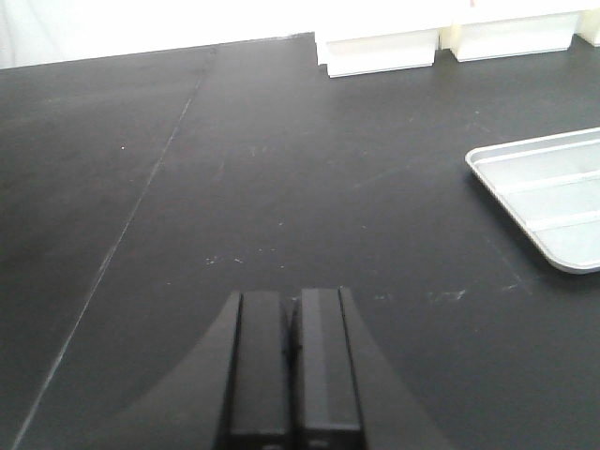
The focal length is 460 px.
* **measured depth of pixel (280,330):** 9.4 cm
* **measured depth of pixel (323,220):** 35.4 cm
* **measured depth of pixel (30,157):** 51.5 cm
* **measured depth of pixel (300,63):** 64.8 cm
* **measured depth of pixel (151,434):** 6.3 cm
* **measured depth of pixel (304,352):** 8.7 cm
